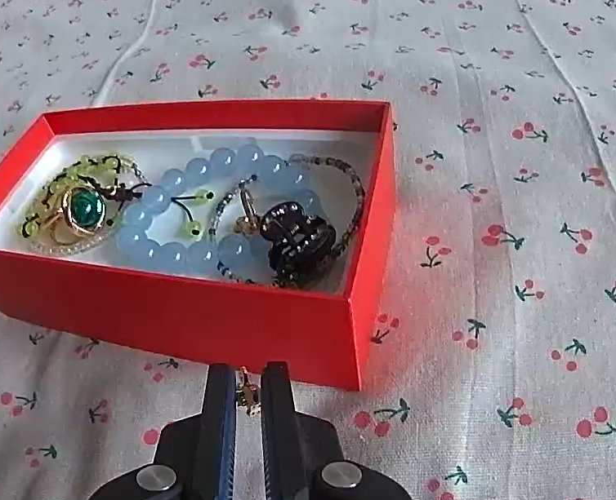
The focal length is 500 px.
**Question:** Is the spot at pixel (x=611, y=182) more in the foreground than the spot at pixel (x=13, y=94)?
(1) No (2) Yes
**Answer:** 2

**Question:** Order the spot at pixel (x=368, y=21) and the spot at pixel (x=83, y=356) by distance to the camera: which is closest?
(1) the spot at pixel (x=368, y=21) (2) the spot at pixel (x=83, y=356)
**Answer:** 2

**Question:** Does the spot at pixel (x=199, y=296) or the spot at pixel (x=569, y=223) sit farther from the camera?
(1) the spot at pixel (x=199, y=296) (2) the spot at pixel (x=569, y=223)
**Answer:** 2

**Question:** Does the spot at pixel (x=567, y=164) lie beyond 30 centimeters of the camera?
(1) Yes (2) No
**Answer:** 2

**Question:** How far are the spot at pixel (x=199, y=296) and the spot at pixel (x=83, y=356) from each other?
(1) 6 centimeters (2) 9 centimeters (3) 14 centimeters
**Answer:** 2

